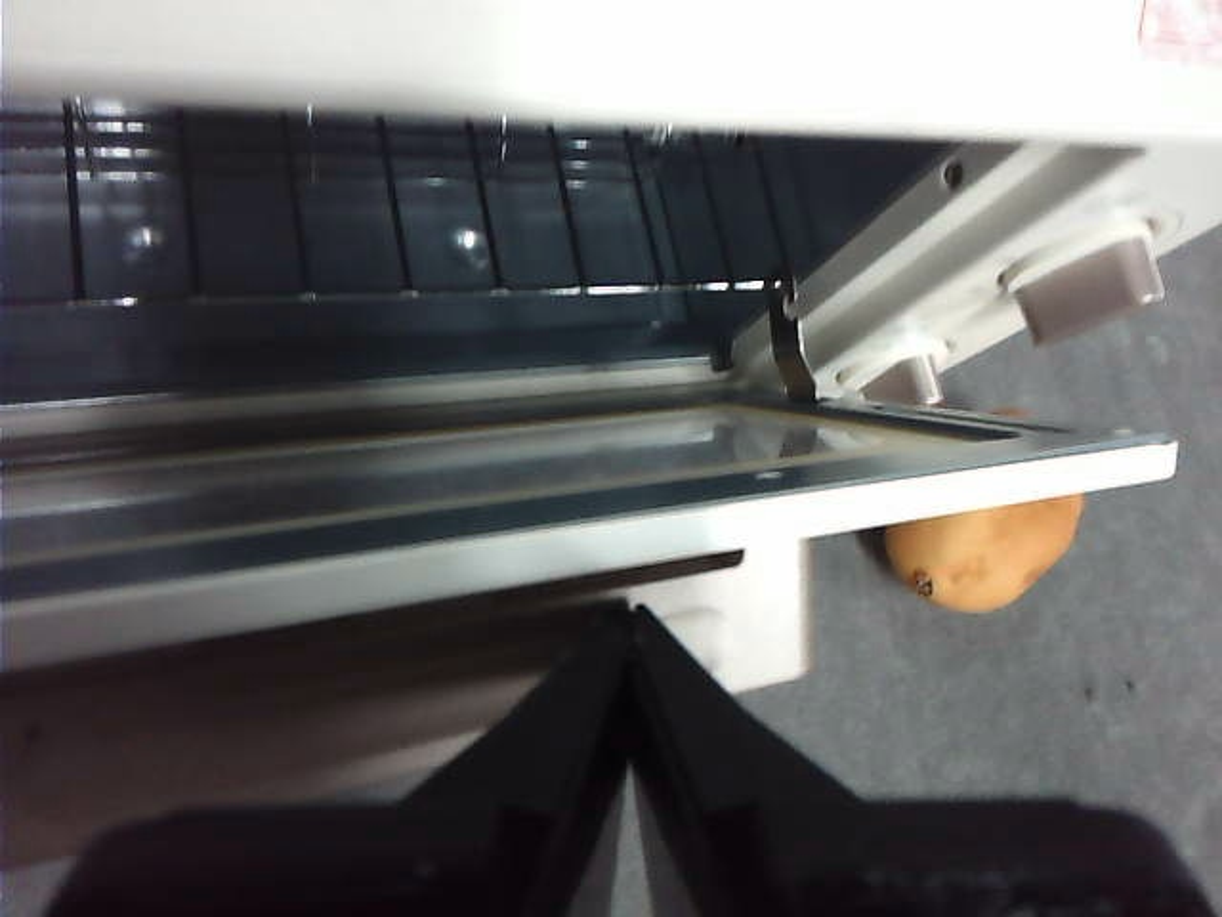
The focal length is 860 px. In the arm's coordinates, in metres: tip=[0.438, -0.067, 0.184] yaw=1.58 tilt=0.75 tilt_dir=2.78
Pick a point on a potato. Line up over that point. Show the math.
Potato: pixel (969, 562)
Spot straight below the gripper: (461, 719)
Offset right in the image ≈ 0.175 m
Offset up in the image ≈ 0.053 m
Image right, in the arm's axes = (cos(yaw), sin(yaw)) = (cos(1.58), sin(1.58)) = (-0.009, 1.000)
Image up, in the arm's axes = (-sin(yaw), cos(yaw)) = (-1.000, -0.009)
Move = offset right · image right + offset up · image up = 0.175 · (-0.009, 1.000) + 0.053 · (-1.000, -0.009) = (-0.055, 0.175) m
Target = tip + move = (0.438, -0.067) + (-0.055, 0.175) = (0.383, 0.108) m
Length of the move = √((-0.055)² + 0.175²) = 0.183 m
Lined up before the move (within 0.02 m)? 0.183 ≥ 0.02, so no
